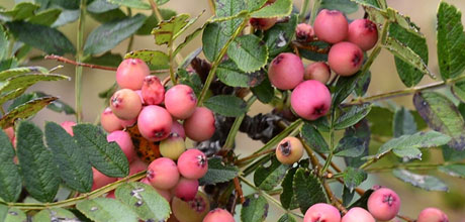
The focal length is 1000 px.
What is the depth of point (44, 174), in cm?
23.6
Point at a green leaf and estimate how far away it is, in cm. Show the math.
Location: (36, 162)
Edge pixels: (23, 121), (48, 201)
Size in pixels = sqrt((48 - 23)**2 + (201 - 121)**2) = 84 px
True size ~ 2.0 cm
Depth = focal length * true size / size in pixels = 1000 * 2.0 / 84 = 23.8 cm
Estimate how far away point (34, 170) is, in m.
0.234
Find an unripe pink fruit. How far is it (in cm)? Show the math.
Location: (310, 100)
Edge pixels: (293, 109), (329, 90)
Size in pixels = sqrt((329 - 293)**2 + (109 - 90)**2) = 41 px
True size ~ 1.0 cm
Depth = focal length * true size / size in pixels = 1000 * 1.0 / 41 = 24.4 cm
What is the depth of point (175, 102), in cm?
24.2
